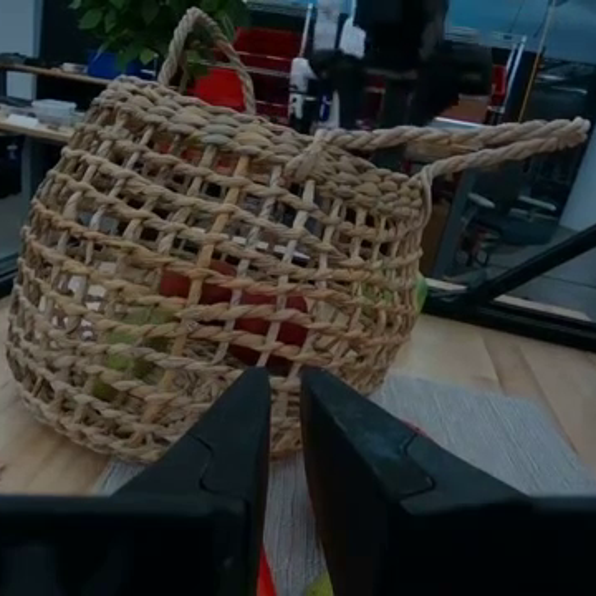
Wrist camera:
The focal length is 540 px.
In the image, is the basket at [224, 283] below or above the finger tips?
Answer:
above
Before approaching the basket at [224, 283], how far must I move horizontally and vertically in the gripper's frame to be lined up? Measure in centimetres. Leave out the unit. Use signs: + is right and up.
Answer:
(-2, -3)
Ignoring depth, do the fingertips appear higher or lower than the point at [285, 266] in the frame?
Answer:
lower
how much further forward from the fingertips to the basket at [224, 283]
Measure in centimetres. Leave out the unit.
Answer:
16
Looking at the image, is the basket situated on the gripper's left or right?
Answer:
left
